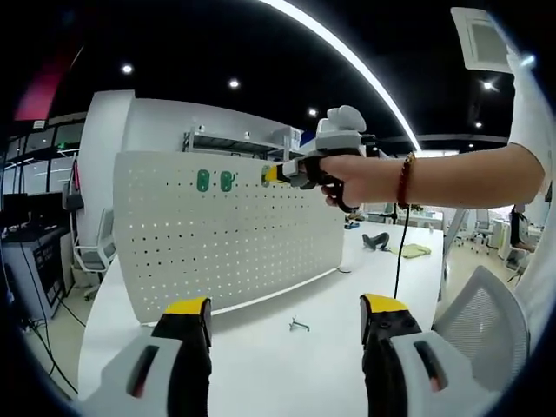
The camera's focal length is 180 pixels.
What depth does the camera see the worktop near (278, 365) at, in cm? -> 23.9 centimeters.
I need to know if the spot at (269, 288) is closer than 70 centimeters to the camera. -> Yes.
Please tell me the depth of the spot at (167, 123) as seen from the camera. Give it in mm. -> 2124 millimeters.
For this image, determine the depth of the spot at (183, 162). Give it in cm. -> 31.8 centimeters.
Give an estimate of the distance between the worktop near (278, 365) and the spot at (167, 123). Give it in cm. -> 301.5 centimeters.
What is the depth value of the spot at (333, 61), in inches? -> 76.8 inches.
